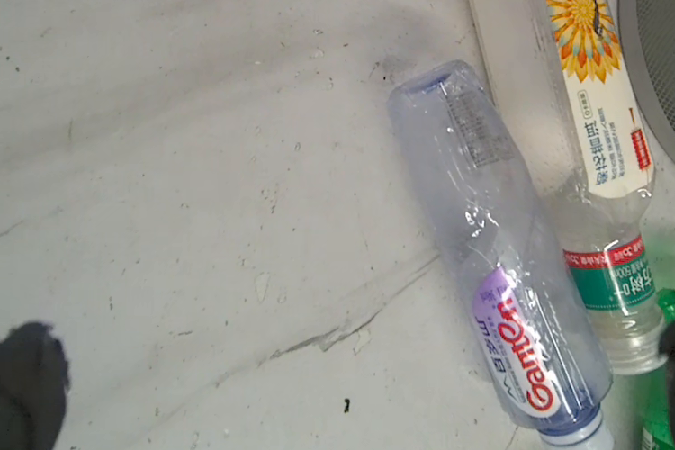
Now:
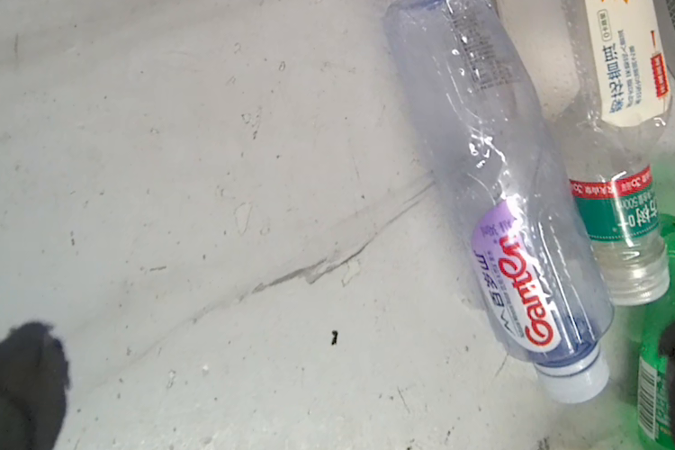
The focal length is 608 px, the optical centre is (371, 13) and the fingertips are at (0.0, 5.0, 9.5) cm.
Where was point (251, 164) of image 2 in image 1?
[270, 236]
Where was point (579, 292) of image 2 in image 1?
[577, 359]
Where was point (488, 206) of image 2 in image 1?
[486, 273]
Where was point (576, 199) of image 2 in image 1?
[572, 268]
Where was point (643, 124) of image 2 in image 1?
[628, 195]
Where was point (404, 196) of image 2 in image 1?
[411, 268]
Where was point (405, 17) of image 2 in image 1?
[406, 100]
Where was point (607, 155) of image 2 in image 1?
[603, 228]
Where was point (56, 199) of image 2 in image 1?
[98, 266]
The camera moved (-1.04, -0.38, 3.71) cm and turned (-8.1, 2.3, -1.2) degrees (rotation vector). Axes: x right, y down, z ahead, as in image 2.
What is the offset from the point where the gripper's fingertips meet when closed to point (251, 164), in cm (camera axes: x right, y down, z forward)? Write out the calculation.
Same point in image 1: (270, 236)
Lens distortion: small, but non-square pixels can throw off triangulation
Depth ≈ 25.8 cm
Right of the camera ≈ -5.1 cm
Down from the camera ≈ 6.0 cm
From the fingertips = (right, down, depth) - fingertips = (-5.1, 6.0, 25.8) - (0.0, 5.0, 9.5) = (-5.1, 1.0, 16.3) cm
Would closing now pinch that exact spot? no
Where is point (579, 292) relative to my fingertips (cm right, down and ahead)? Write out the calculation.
Same point in image 1: (577, 359)
Lens distortion: small
Corrected for the turn = (577, 359) rotated by (8.1, -2.3, 1.2) degrees = (532, 253)
Disparity in x = 532 - 579 = -47 px
Pixels from centre = 532 - 371 = 161 px
Depth = (focal length * move right - pixels from centre * move ahead) / disparity = (608 * (-1.04) - 161 * 3.71) / (-47) = (-632.32 - 597.31) / (-47) = -1229.63 / (-47) = 26.2 cm
Right of the camera ≈ 9.0 cm
Down from the camera ≈ 11.3 cm
From the fingertips = (right, down, depth) - fingertips = (9.0, 11.3, 26.2) - (0.0, 5.0, 9.5) = (9.0, 6.3, 16.7) cm
Would closing now pinch that exact spot? no
